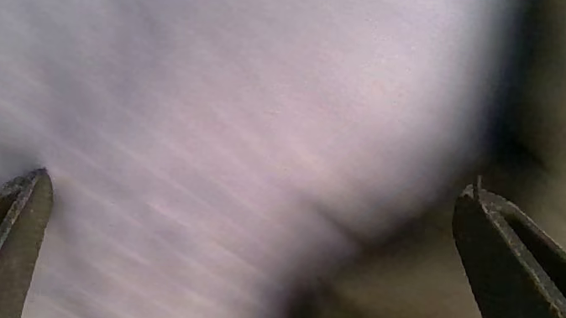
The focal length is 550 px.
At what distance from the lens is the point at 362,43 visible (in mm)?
165

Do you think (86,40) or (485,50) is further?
(485,50)

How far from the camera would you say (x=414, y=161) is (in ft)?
0.594

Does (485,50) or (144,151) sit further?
(485,50)

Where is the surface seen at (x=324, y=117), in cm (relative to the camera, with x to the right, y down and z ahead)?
(1.1, -1.2, 16.0)

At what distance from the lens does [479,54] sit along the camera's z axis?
189 millimetres

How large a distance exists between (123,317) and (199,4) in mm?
79

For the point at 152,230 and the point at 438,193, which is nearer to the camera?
the point at 152,230

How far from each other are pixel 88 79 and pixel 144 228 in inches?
1.47

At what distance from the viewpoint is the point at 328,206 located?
0.537 feet

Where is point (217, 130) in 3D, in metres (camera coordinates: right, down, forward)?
(-0.017, -0.007, 0.140)

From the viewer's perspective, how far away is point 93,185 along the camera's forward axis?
0.124 m

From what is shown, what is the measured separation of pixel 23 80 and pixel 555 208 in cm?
17.5

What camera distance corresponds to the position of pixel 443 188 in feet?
0.617

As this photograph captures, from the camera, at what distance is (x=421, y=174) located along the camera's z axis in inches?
7.21

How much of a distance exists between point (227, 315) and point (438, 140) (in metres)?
0.089

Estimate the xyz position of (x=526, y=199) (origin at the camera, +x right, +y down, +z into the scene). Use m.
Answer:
(0.082, 0.014, 0.199)

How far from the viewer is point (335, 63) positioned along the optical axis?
0.160 metres

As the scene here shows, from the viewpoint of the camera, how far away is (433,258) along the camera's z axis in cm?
18.2

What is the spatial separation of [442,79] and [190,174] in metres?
0.091

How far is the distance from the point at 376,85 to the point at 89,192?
0.295 ft
